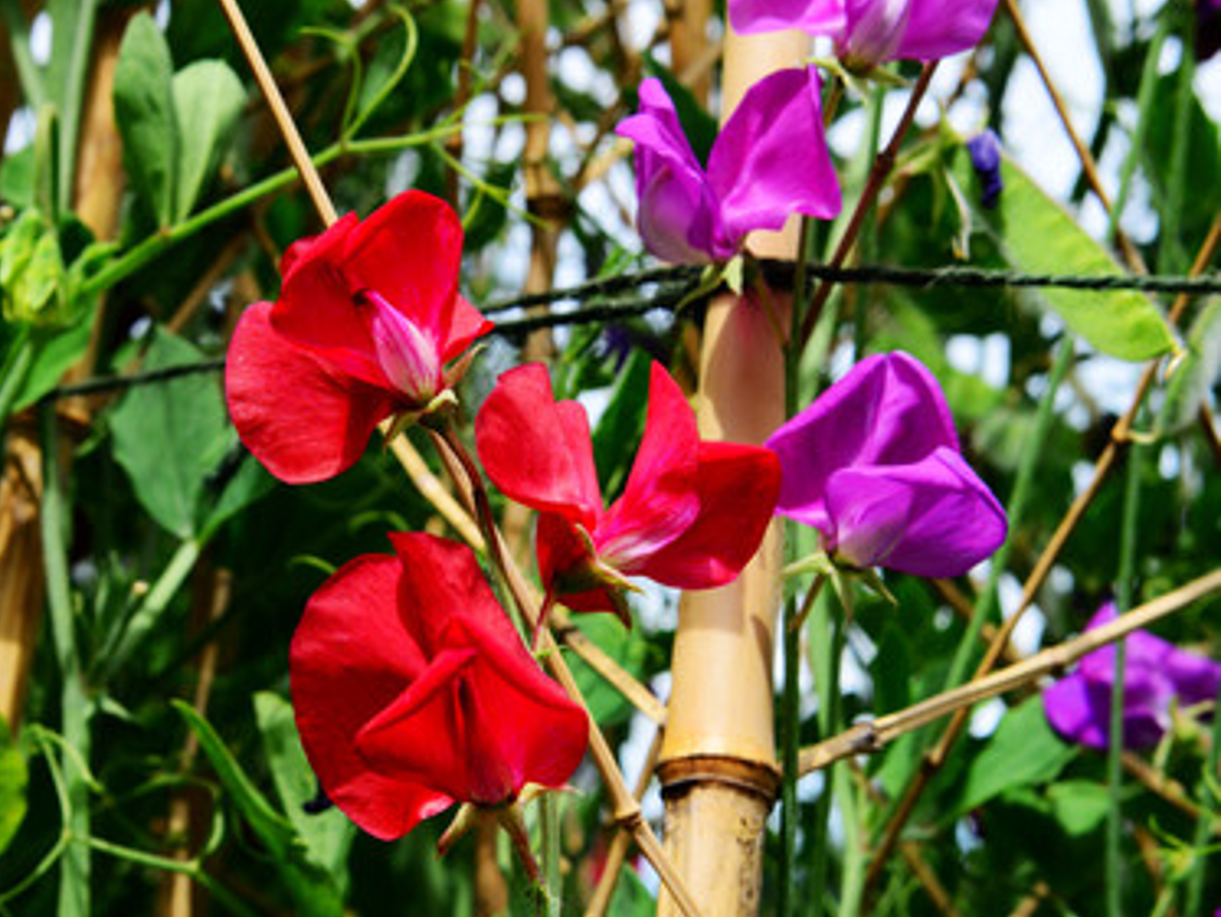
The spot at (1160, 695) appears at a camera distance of 642 mm.
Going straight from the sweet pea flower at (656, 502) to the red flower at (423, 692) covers 50 mm.
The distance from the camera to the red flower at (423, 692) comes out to 399 mm.
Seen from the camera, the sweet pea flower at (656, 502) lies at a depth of 427 mm.
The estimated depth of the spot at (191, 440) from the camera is 597 mm.
